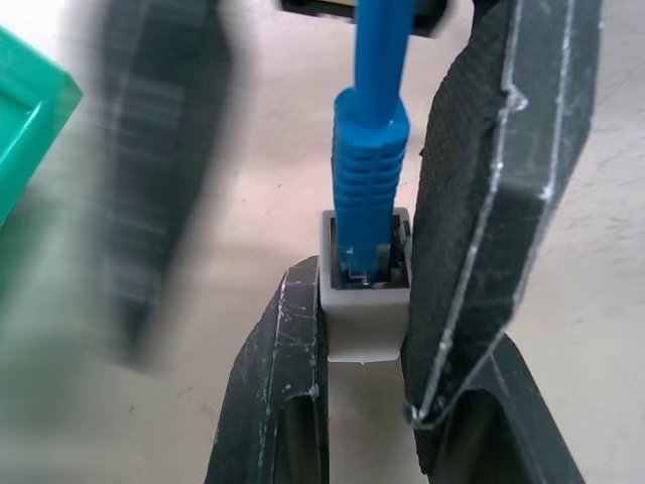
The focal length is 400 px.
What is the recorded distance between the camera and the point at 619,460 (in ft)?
0.27

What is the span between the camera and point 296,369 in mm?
63

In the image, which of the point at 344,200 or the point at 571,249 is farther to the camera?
the point at 571,249

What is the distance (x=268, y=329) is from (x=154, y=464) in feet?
0.15

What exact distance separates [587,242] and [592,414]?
0.162ft

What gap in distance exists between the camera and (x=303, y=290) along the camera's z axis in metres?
0.08

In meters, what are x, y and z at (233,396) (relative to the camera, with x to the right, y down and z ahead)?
(-0.014, 0.024, 0.061)

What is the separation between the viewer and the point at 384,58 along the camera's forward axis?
53 mm

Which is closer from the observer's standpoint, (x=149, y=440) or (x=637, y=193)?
(x=149, y=440)

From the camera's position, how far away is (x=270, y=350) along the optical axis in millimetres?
66

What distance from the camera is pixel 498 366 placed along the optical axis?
0.07 m

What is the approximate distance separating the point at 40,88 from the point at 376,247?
10.2 cm

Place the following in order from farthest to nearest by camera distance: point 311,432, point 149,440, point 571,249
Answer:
point 571,249
point 149,440
point 311,432

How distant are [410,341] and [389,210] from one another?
0.073 ft

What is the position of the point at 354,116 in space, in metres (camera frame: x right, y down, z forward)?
(0.005, -0.019, 0.058)

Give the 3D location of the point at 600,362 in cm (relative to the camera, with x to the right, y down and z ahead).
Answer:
(6.7, 2.9, 9.5)

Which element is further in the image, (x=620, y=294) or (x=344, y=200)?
(x=620, y=294)

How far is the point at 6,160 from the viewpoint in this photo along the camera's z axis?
0.10 meters

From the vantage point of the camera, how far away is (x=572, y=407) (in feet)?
0.29

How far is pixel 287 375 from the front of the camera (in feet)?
0.20

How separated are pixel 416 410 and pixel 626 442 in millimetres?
58

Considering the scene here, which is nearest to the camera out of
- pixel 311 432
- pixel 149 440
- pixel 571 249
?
pixel 311 432
